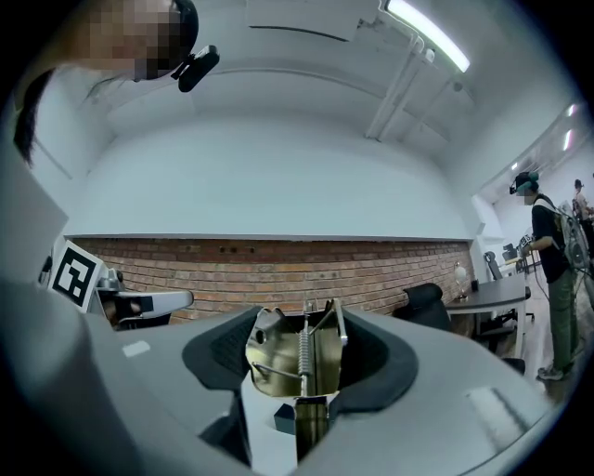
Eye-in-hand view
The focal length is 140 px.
- What's the range from the camera to the point at (x=330, y=201)? (in millimetres)
- 952 mm.
- how far away is the point at (x=425, y=279) from the camera in this shot
(in millimetres)
- 1020 mm.
- Checking: how far is the point at (x=241, y=117) from my camera right now? (in millimetres)
- 1217 mm.
- What's the straight distance from the point at (x=388, y=159) over to the point at (x=248, y=149)? (in millimetres)
- 1525 mm.
- Could you estimate how far the point at (x=388, y=159) is from the camera? (in millimetres)
- 1348 mm.
- If I drew a straight line from the point at (x=258, y=152) to the point at (x=258, y=300), how long would it be? (in millimetres)
- 1119 mm.
- How far away from the viewer does the point at (x=258, y=300) sit? (in millimetres)
- 779 mm.
